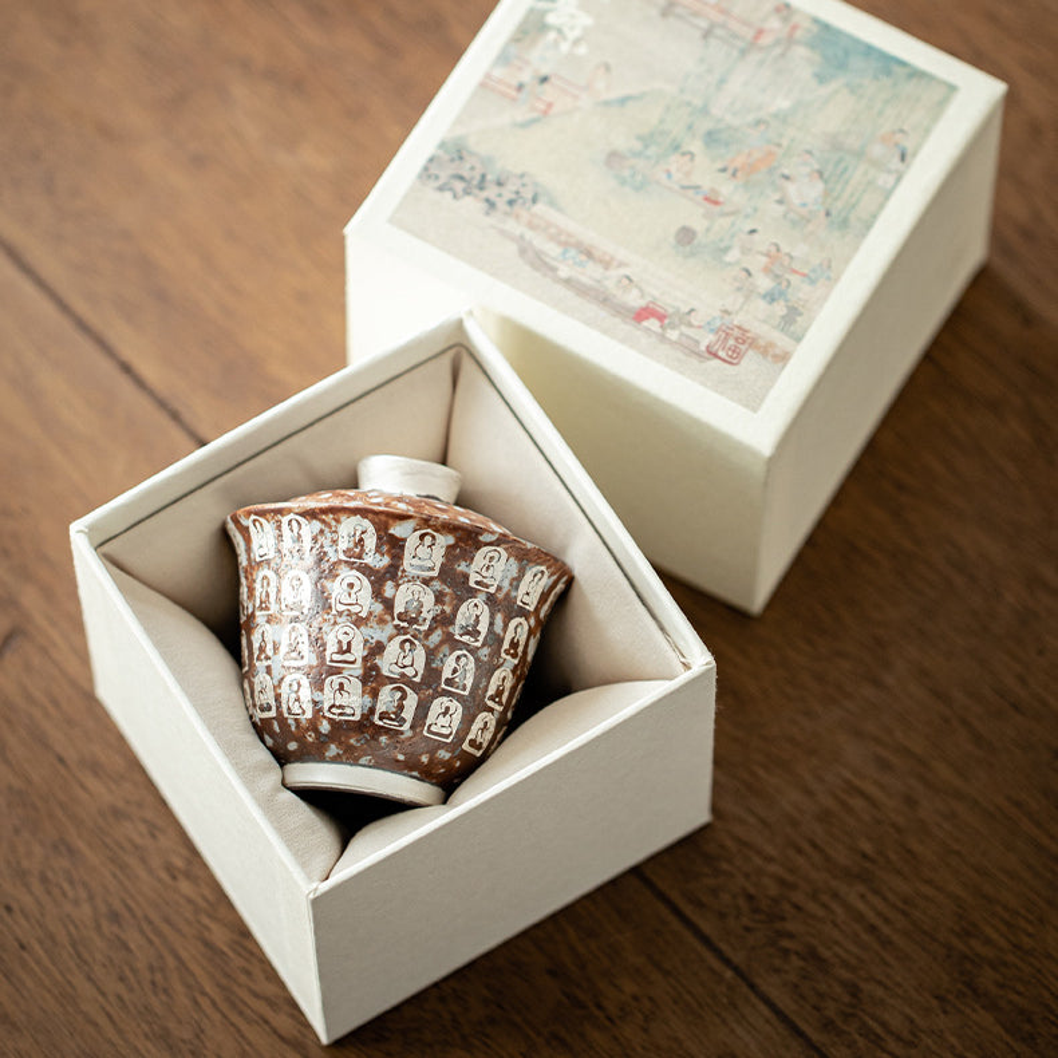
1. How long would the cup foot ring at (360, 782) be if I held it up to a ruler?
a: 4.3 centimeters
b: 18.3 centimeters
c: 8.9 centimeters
a
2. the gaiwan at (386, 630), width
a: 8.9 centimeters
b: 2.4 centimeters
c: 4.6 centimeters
a
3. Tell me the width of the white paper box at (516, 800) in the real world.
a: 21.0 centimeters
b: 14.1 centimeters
b
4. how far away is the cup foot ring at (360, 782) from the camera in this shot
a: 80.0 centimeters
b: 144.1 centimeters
a
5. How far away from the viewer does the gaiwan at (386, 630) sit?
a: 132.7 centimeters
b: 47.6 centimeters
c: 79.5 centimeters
c
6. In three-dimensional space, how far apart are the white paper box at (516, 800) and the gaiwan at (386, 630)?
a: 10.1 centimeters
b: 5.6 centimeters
b
